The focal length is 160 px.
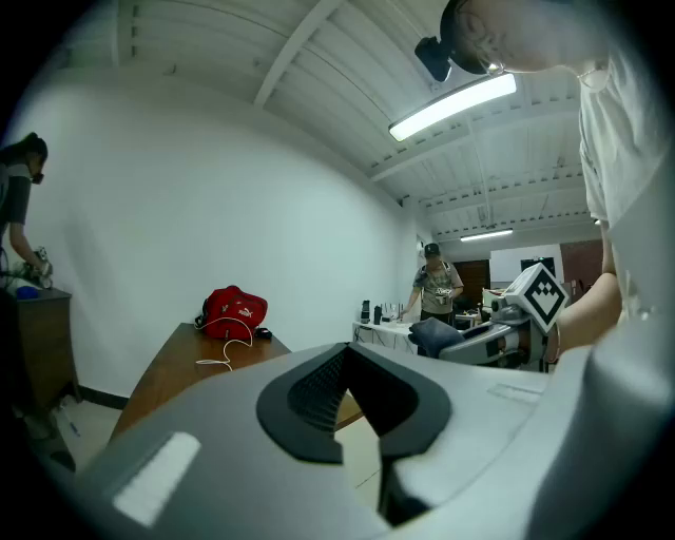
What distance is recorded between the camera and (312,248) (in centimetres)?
148.5

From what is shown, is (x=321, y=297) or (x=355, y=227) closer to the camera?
(x=321, y=297)

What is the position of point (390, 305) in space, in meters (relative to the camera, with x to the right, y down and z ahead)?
(0.723, 0.549, 2.255)

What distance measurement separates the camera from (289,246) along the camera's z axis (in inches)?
52.29

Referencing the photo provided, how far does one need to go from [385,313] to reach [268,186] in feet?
5.739

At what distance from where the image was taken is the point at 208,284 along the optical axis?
0.902 meters

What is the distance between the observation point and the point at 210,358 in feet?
1.590

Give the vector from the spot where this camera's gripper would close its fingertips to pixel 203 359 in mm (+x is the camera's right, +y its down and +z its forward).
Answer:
(-551, 304, 346)

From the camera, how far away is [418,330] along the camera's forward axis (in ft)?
0.708

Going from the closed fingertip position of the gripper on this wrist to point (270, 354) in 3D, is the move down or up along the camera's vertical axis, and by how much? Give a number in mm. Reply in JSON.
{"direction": "down", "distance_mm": 362}

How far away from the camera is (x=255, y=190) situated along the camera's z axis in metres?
1.143

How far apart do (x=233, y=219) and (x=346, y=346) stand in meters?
1.298

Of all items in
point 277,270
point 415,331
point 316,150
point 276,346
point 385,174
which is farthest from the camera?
point 385,174

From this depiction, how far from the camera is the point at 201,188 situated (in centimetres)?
86.6

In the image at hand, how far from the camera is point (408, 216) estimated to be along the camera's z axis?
9.027 feet

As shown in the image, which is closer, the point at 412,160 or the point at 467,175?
the point at 412,160

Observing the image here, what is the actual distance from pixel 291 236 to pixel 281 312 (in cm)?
65.4

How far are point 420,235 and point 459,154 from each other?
151.9cm

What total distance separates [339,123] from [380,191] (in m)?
1.207

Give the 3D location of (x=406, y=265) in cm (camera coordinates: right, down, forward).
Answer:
(109.3, -4.8, 257.0)

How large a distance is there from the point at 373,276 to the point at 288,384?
6.801 ft

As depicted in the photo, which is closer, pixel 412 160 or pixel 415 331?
pixel 415 331

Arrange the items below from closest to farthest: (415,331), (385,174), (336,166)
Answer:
1. (415,331)
2. (336,166)
3. (385,174)

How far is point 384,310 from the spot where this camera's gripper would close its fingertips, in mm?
1734

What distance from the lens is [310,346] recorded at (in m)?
1.392

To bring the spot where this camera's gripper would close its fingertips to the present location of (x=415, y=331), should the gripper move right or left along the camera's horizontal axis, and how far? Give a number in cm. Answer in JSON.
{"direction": "right", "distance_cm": 10.4}

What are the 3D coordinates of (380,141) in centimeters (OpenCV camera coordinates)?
(49.8, -163.4, 171.3)
